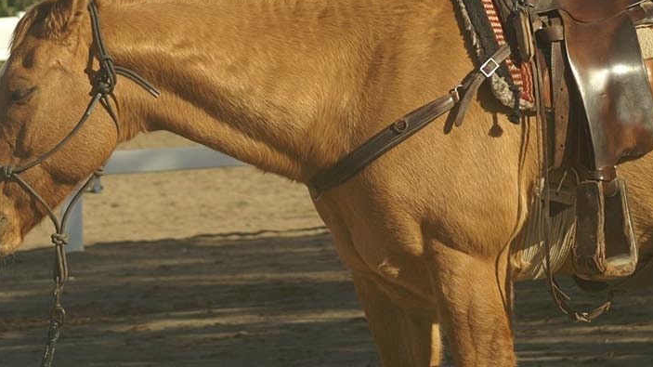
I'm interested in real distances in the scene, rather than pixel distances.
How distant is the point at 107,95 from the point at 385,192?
0.81 meters

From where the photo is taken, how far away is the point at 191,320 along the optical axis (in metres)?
10.4

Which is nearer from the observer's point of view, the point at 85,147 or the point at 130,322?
the point at 85,147

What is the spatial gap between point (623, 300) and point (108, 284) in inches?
151

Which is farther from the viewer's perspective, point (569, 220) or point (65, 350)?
point (65, 350)

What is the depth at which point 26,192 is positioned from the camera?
4.41 meters

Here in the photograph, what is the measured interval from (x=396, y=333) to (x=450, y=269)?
20.5 inches

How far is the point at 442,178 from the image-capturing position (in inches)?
173

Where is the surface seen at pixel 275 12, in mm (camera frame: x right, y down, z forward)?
(-149, -496, 4628)

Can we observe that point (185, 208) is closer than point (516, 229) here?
No

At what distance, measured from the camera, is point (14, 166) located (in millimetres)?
4377

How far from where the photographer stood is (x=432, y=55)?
178 inches

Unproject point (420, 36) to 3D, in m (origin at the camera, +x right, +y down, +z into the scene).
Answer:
(0.27, -0.42, 4.56)

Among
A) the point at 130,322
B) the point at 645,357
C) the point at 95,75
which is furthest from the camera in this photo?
the point at 130,322

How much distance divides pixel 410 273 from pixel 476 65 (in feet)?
2.03

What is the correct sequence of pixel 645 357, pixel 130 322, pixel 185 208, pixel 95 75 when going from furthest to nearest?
pixel 185 208 > pixel 130 322 > pixel 645 357 > pixel 95 75

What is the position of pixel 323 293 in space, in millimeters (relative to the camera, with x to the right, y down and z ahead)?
(-20, 769, 11078)

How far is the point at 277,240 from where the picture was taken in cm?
1334

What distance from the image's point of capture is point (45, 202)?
14.4ft

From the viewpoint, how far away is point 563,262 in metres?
4.76

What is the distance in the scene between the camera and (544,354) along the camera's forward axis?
8.93 m

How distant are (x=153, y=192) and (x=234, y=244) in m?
3.27

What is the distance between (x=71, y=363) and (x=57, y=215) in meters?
4.70
